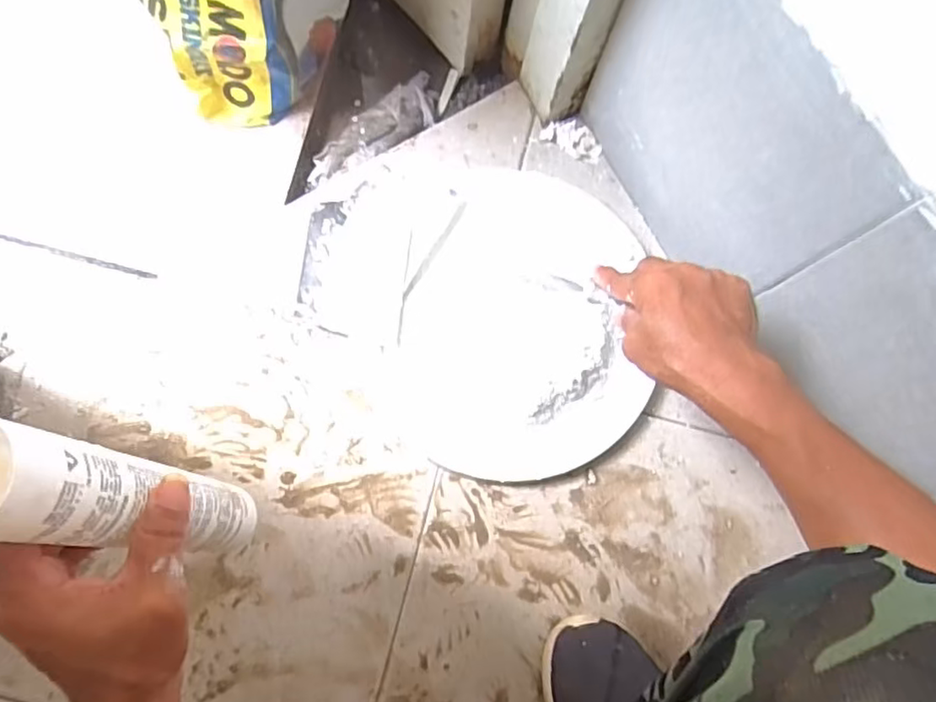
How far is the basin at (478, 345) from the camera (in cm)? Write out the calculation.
Endpoints: (304, 264), (635, 264)
Real span ≈ 31.8 cm
Apparent span = 635 - 304 = 331 px
Focal length ≈ 620 px
Depth = focal length · real span / apparent span = 620 · 31.8 / 331 = 59.6 cm
